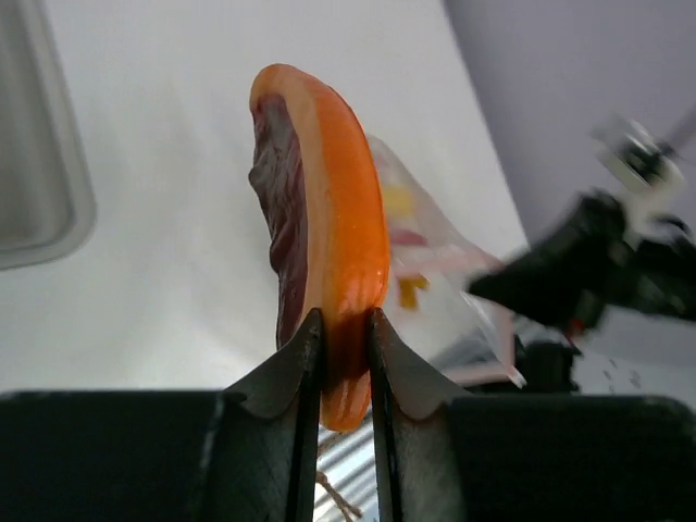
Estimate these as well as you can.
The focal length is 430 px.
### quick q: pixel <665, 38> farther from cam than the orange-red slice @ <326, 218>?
yes

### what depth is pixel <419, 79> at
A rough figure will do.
approximately 77 centimetres

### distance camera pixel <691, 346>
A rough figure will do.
approximately 73 centimetres

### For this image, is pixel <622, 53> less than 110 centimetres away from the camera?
yes

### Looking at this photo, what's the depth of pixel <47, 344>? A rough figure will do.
approximately 36 centimetres

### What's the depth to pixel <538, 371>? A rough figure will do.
approximately 56 centimetres

